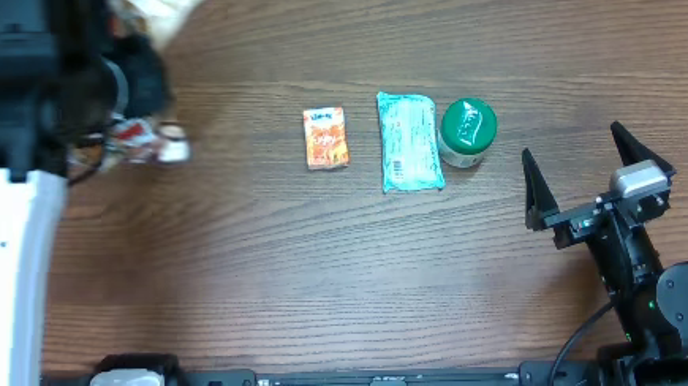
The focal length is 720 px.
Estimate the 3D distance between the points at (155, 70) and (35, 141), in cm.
18.6
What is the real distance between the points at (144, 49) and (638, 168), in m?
0.503
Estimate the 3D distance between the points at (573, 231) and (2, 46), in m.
0.509
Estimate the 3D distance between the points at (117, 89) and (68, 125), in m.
0.119
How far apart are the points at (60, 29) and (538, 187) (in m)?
0.458
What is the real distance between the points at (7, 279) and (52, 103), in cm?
10.1
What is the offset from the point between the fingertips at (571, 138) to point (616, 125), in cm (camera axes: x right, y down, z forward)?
4.5, -1.3, -0.2
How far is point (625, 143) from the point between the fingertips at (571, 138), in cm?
5.6
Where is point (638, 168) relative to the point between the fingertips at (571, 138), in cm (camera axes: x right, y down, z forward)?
6.9, 3.1, 0.0
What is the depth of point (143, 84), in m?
0.591
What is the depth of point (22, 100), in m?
0.414
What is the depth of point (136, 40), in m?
0.587
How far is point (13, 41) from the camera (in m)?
0.466
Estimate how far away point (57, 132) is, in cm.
42.7
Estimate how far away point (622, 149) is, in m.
0.750
